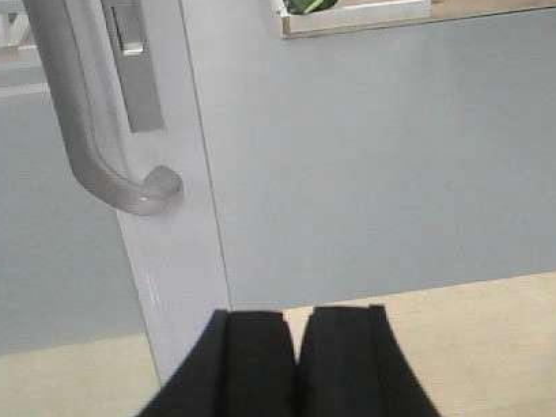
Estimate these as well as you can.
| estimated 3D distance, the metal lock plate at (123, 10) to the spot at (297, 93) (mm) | 1885 |
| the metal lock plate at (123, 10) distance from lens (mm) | 421 |
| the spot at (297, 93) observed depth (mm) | 2280 |
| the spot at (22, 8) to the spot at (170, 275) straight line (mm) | 232 |
